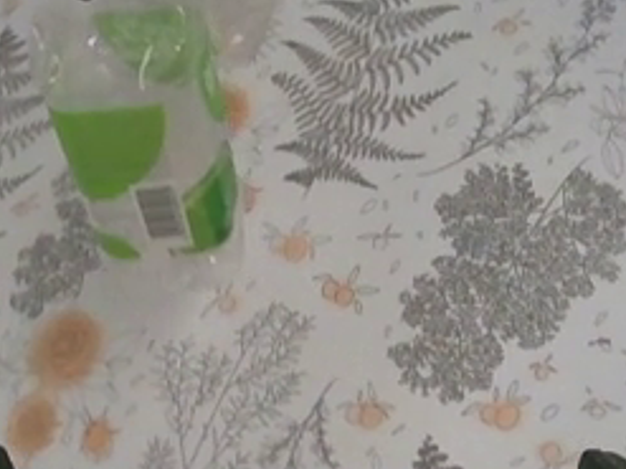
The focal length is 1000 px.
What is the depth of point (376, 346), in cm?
45.9
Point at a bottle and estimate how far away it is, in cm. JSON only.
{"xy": [125, 54], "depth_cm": 31.9}
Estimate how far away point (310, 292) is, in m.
0.478
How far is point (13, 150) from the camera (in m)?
0.565
